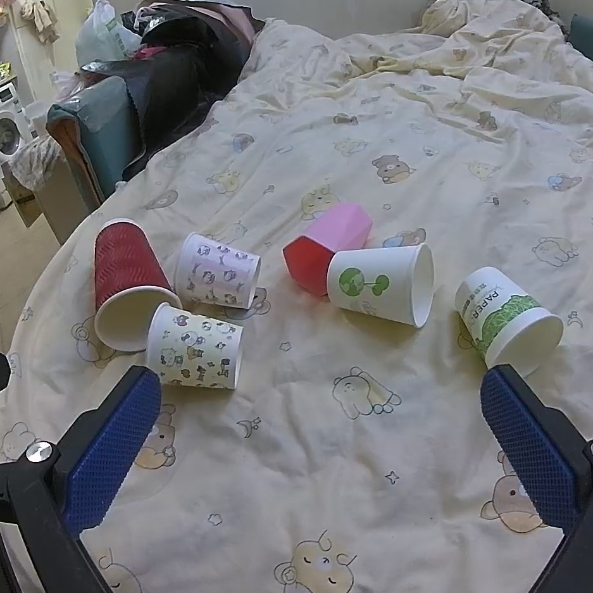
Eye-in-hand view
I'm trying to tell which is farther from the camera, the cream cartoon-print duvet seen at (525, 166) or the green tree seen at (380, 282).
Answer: cream cartoon-print duvet
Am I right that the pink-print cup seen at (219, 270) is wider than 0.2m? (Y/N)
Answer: N
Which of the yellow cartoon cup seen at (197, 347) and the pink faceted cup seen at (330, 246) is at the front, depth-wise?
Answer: yellow cartoon cup
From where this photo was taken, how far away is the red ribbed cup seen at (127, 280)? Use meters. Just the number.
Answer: 0.316
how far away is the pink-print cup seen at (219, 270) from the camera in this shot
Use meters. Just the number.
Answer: 0.348
